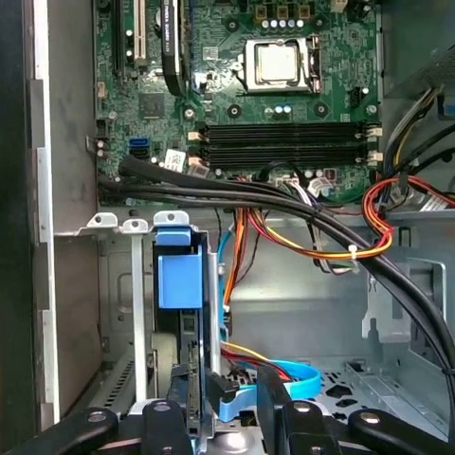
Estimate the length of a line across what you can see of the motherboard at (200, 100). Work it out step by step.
Physical size: about 24.5 cm
Endpoints: (96, 100), (377, 100)
Apparent size = 377 - 96 = 281 px
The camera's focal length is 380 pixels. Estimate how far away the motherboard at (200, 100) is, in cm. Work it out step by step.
Distance from the camera = focal length * physical size / apparent size = 380 * 24.5 / 281 = 33.1 cm
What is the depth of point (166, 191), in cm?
25.6
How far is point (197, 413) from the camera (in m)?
0.192
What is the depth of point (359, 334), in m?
0.343
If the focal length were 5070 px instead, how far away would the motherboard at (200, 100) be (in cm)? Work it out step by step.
Distance from the camera = focal length * physical size / apparent size = 5070 * 24.5 / 281 = 442.0 cm
